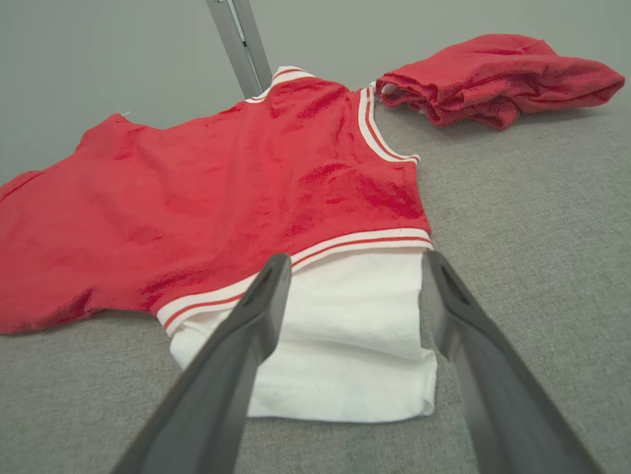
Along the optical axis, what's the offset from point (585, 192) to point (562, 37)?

approximately 471mm

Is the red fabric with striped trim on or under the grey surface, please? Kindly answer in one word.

On

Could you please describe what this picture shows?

A gripper's two dark fingers are held over red and white fabric items, including a garment with striped trim, lying on a grey surface.

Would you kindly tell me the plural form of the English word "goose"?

Geese

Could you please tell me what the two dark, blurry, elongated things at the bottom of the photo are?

Gripper fingers

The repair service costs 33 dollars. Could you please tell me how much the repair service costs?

33 dollars

